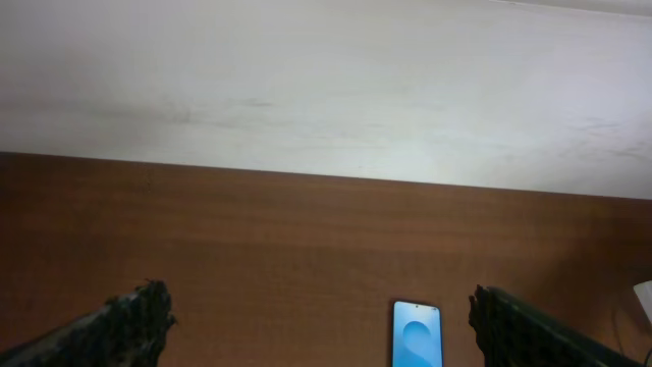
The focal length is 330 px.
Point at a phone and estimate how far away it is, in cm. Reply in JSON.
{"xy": [418, 352], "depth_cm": 48.5}
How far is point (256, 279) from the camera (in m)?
0.53
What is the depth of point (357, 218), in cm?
61.1
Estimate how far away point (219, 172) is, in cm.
63.2
